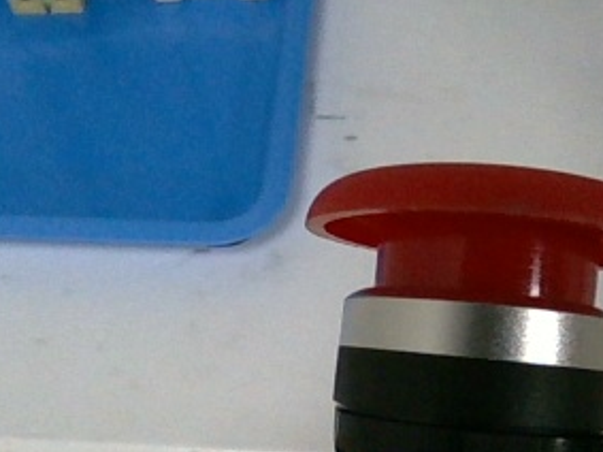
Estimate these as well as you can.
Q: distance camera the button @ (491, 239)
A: 77 mm.
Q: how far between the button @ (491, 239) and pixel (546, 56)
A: 469 mm.
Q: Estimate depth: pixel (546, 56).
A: 517 mm.
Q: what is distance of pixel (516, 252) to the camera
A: 77 mm.
